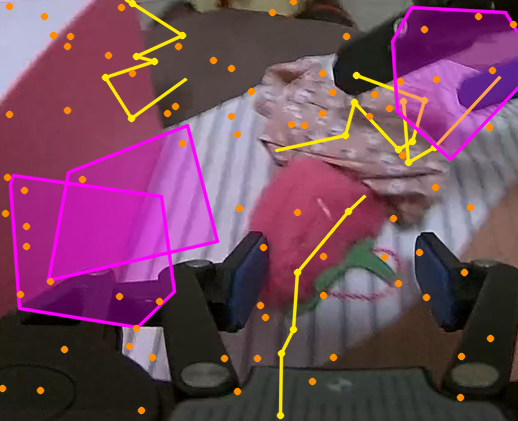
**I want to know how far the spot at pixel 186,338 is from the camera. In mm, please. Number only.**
78

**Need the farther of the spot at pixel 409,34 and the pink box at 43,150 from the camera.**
pink box at 43,150

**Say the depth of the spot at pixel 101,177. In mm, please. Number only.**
189

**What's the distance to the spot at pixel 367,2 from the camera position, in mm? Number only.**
832

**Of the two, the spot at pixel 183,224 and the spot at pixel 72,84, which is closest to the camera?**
spot at pixel 72,84

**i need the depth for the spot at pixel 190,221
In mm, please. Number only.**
219

